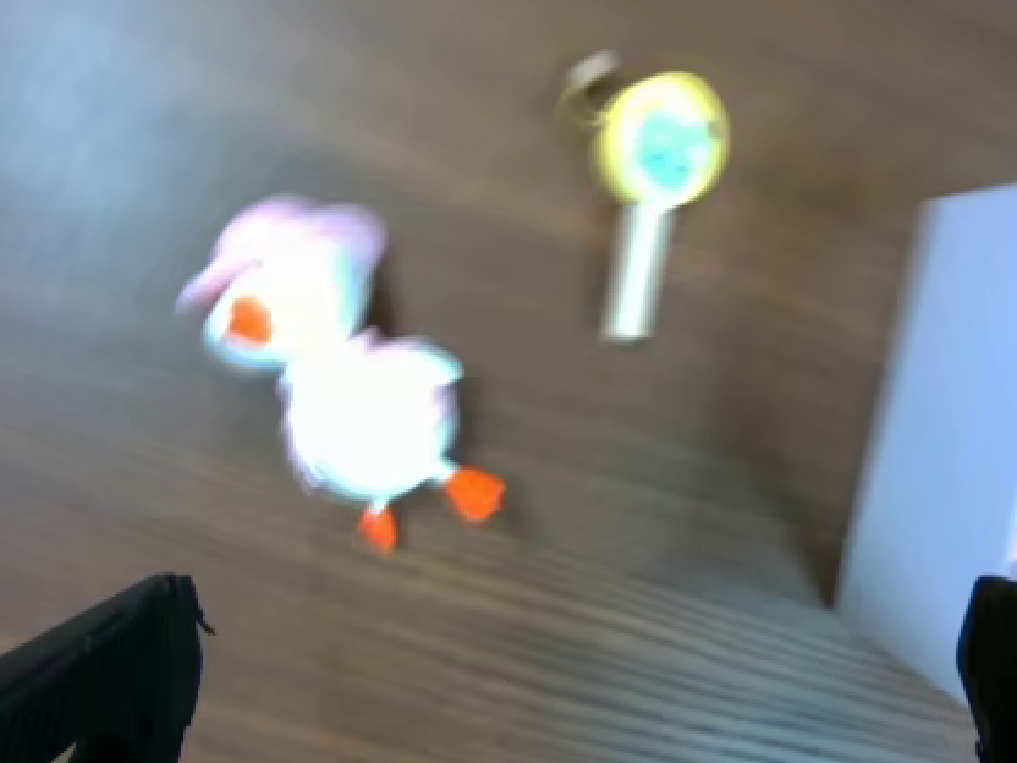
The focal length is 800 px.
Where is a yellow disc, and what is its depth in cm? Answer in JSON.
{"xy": [663, 140], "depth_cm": 30.4}
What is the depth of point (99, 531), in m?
0.278
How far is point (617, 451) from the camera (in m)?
0.322
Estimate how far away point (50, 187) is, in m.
0.271
